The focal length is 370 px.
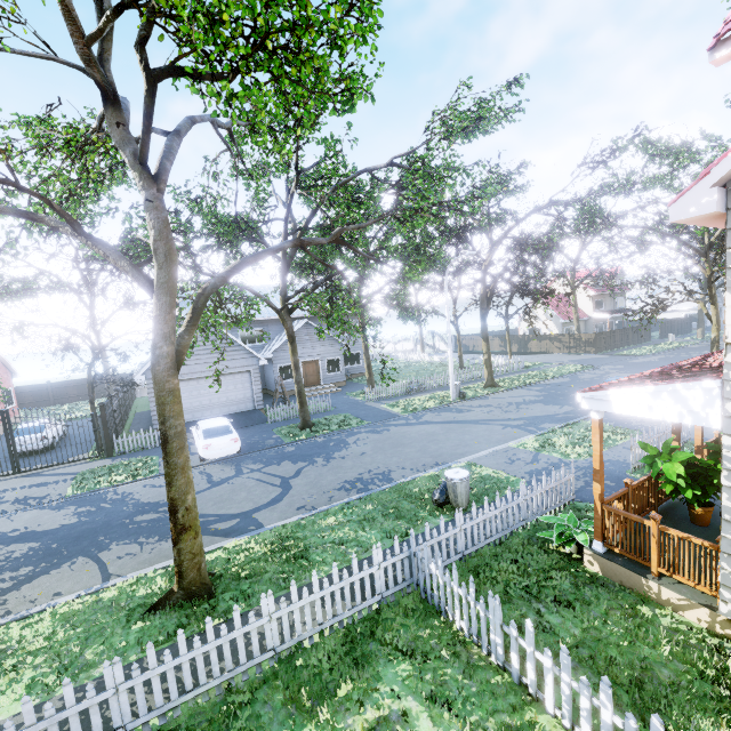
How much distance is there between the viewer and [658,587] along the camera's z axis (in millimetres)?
6074

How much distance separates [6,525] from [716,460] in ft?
62.9

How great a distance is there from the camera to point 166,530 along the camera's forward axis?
10.4 m

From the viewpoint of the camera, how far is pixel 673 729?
430 cm

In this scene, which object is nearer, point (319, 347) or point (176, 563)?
point (176, 563)

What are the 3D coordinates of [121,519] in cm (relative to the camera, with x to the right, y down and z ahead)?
(-757, 477, 1135)

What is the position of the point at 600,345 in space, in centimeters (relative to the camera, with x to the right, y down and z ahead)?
(2458, -209, 3828)

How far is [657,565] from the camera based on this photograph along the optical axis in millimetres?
6172

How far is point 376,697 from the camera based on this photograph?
5047 millimetres

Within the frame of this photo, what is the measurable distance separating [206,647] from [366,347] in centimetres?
2179

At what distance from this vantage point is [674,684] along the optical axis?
4.81 meters

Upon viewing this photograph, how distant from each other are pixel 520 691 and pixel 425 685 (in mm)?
1263

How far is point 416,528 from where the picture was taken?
9.20m

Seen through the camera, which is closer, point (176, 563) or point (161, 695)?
point (161, 695)

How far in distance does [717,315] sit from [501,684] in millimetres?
23391

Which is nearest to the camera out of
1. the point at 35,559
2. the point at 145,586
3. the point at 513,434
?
the point at 145,586

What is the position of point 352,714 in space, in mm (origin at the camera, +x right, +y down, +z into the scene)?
(-174, 4635, 4855)

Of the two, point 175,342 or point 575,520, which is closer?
point 175,342

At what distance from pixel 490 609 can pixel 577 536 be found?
3.13 meters

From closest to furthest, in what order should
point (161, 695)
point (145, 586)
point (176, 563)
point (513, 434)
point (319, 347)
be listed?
point (161, 695) → point (176, 563) → point (145, 586) → point (513, 434) → point (319, 347)

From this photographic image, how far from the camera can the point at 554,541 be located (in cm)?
743

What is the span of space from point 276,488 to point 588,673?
9687 millimetres

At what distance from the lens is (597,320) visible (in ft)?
153
